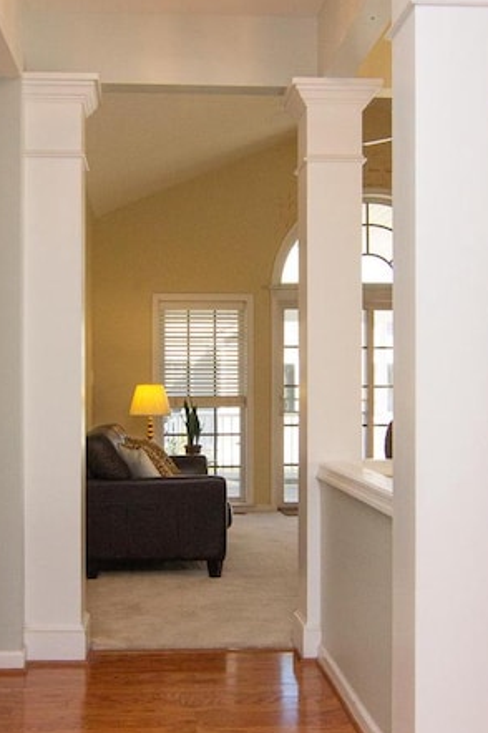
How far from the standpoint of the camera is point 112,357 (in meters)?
9.84

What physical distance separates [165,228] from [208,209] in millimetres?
438

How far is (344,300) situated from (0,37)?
1721 mm

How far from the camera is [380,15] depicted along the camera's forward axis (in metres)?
3.58

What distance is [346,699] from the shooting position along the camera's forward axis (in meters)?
3.74

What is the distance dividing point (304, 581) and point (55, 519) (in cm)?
108

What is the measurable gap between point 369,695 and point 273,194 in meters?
7.10

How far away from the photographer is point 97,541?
6.25m

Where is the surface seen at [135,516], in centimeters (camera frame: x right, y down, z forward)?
(-65, 89, 628)

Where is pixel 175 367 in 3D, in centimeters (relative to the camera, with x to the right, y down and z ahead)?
(-65, 1, 993)

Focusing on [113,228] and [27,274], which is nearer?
[27,274]

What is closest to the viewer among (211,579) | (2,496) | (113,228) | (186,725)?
(186,725)

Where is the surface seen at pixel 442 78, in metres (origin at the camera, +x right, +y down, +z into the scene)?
(0.49, -0.71, 2.64)

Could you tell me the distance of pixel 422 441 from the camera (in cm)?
261

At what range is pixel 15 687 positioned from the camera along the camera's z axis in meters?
4.01

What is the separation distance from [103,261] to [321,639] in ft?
19.8

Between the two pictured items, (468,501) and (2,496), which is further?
(2,496)

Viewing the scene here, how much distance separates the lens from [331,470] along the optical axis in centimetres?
412

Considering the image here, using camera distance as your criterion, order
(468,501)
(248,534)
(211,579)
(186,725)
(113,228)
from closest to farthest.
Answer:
1. (468,501)
2. (186,725)
3. (211,579)
4. (248,534)
5. (113,228)

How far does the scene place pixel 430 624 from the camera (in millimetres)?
2601

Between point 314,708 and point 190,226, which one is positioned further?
point 190,226

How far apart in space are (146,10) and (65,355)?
1.49m

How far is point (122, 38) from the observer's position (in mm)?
4508
